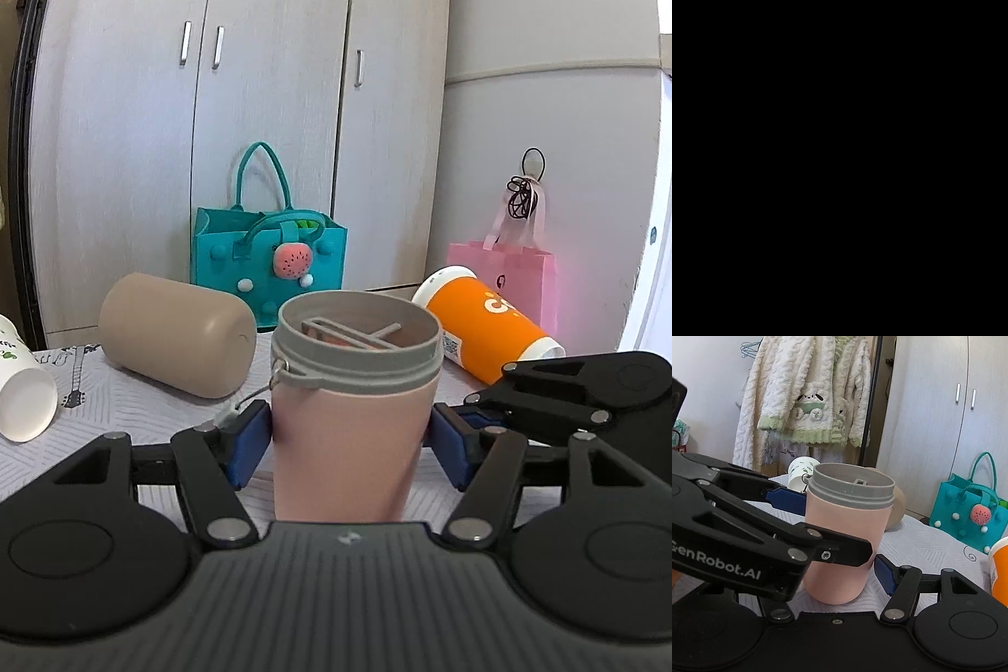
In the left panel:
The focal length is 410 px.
60 in — is the surface at (96, 194) closer than that to the camera? Answer yes or no. Yes
If I'm looking through this camera, how far away is the white printed paper cup at (0, 381)? Give it in inches. Approx. 7.0 in
What is the distance between the camera and the orange cup at (484, 324)? Give it in inches. Approx. 12.7 in
Figure out the depth difference between the tan cup at (176, 334) and the closer surface at (398, 497)
Give it in inches. Approx. 4.3 in
How far away from the viewer does the surface at (150, 327) sit? Give it in inches. Approx. 10.1 in
I want to know how far the surface at (210, 274) is from the camera. Give it in inches. Approx. 27.3 in
Checking: how far is the teal bag at (269, 261) from my camera right now? Give it in inches. Approx. 28.5 in
How far is the surface at (124, 485) from where the picture was taken? Give it in inches. Approx. 2.8 in
